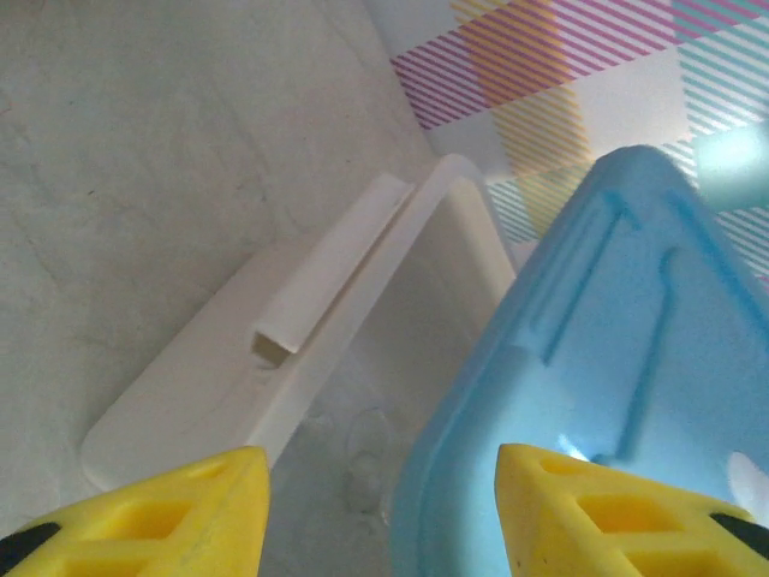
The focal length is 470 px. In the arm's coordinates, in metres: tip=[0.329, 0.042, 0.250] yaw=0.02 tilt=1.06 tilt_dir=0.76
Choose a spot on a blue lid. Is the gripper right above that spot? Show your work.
Blue lid: pixel (620, 355)
Where the gripper would land: (5, 413)
Error right in the picture: about 0.105 m
Error up in the picture: about 0.024 m
Picture right, in the arm's axes = (cos(yaw), sin(yaw)) = (cos(0.02), sin(0.02)) = (1.000, 0.020)
Picture up, in the arm's axes = (-sin(yaw), cos(yaw)) = (-0.020, 1.000)
Move = error right * picture right + error up * picture up = 0.105 * (1.000, 0.020) + 0.024 * (-0.020, 1.000) = (0.105, 0.026) m
New position = tip + move = (0.329, 0.042) + (0.105, 0.026) = (0.434, 0.068) m
Length of the move = sqrt(0.105^2 + 0.026^2) = 0.108 m
Lined up (within 0.02 m)? 0.108 >= 0.02, so no
